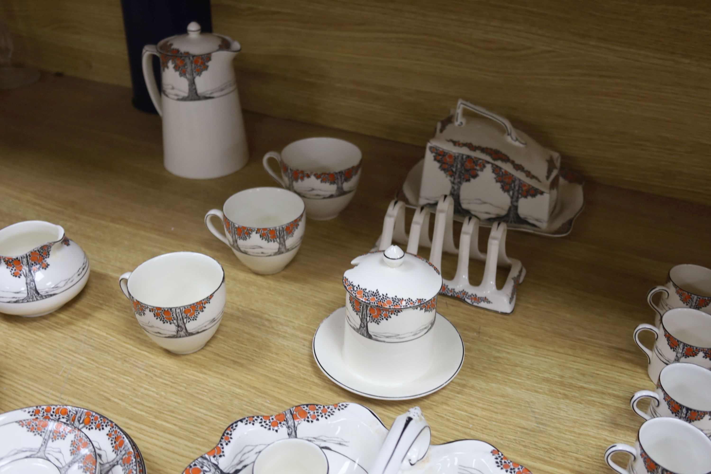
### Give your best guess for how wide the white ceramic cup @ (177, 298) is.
8.9 centimetres

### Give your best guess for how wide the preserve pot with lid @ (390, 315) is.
7.3 centimetres

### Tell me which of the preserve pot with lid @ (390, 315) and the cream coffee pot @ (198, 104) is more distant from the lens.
Looks like the cream coffee pot.

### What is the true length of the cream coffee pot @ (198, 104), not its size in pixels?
I'd guess 16.7 centimetres.

